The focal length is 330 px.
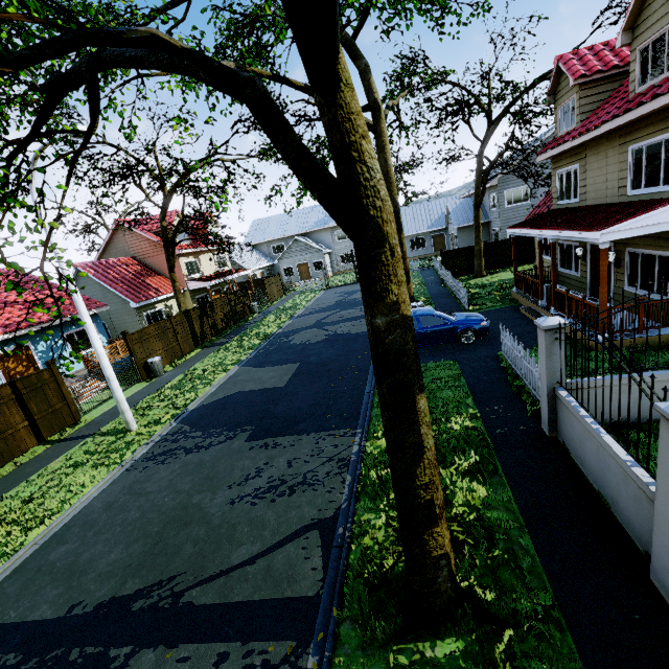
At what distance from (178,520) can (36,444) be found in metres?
8.63

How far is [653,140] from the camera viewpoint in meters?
9.08

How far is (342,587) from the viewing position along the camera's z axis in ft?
16.2

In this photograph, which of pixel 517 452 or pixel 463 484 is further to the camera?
pixel 517 452

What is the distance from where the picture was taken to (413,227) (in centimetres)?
4166

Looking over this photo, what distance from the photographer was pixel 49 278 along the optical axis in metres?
8.28

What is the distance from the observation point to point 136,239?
87.8ft

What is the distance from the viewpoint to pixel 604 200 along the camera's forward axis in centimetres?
1160

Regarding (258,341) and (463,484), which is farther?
(258,341)

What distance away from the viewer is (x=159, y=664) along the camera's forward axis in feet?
14.8

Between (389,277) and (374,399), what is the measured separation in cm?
750

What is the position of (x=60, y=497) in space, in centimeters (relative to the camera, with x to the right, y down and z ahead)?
(-717, 425, 874)

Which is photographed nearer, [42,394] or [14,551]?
[14,551]

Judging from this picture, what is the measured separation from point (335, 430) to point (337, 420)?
1.55ft

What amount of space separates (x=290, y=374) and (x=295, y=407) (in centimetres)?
301

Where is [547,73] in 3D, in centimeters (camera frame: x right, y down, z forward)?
(1154, -1414, 1814)

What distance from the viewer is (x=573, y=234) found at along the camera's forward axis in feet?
32.6

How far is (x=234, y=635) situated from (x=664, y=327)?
12.3 meters

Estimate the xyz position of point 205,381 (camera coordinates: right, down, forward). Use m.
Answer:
(-5.80, 2.09, 15.04)

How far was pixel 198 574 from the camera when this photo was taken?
18.7ft

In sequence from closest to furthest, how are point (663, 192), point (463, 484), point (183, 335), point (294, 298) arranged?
point (463, 484) → point (663, 192) → point (183, 335) → point (294, 298)

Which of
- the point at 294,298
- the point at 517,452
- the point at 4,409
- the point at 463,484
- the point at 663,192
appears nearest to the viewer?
the point at 463,484

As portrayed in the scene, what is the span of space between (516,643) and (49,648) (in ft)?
21.6
